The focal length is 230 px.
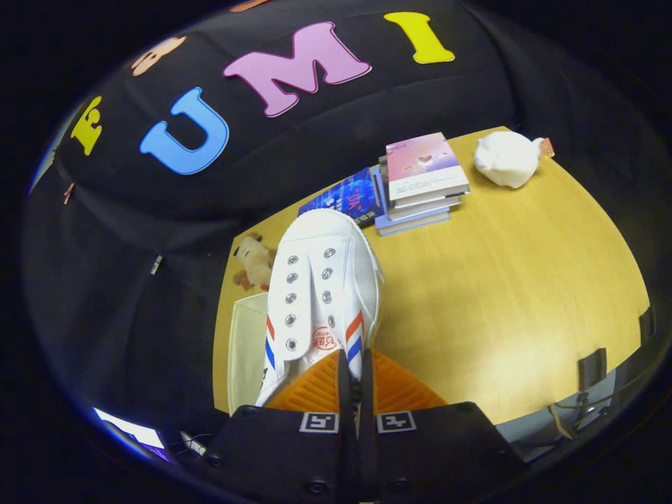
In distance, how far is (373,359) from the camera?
11.8cm

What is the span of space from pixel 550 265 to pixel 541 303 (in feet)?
0.281

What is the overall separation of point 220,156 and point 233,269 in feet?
1.618

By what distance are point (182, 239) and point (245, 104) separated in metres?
0.752

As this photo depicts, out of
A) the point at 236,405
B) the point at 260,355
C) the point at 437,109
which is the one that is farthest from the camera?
the point at 437,109

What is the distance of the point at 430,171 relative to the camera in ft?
1.413

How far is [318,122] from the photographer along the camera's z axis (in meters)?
0.631

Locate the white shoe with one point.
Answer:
(323, 280)

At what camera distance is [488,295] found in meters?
0.321

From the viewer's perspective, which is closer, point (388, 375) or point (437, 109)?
point (388, 375)

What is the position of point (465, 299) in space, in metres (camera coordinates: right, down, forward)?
(0.221, 0.092, 0.342)

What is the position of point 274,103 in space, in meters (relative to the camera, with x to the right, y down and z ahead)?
(-0.206, -0.530, 0.551)

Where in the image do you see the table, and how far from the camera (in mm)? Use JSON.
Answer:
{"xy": [506, 294], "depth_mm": 300}

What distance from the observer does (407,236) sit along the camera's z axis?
0.490 metres

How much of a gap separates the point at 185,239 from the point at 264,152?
0.629m

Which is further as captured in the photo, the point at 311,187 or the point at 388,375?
the point at 311,187

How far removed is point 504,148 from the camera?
1.089ft

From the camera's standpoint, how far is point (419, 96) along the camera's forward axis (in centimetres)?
55.0

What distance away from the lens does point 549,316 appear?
0.751 feet
